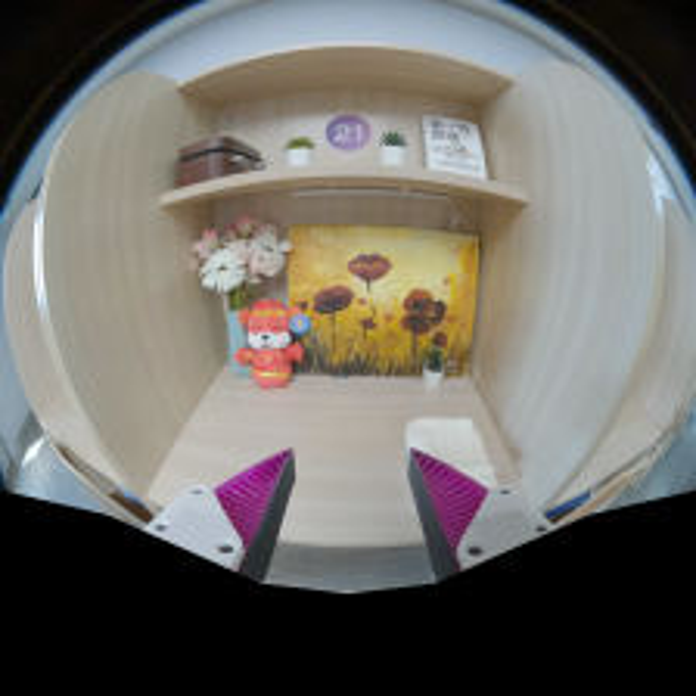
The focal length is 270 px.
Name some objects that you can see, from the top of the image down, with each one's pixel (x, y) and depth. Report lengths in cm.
1. purple round sign: [346, 132]; 52.7 cm
2. small potted plant: [393, 144]; 41.0 cm
3. white book: [452, 144]; 47.4 cm
4. small potted plant: [299, 150]; 42.5 cm
5. brown box: [219, 156]; 37.3 cm
6. flower bouquet: [234, 262]; 56.1 cm
7. yellow flower painting: [374, 299]; 67.1 cm
8. light blue vase: [234, 330]; 65.3 cm
9. red plush toy: [271, 352]; 65.3 cm
10. small potted plant: [433, 358]; 67.6 cm
11. white cloth: [458, 442]; 48.4 cm

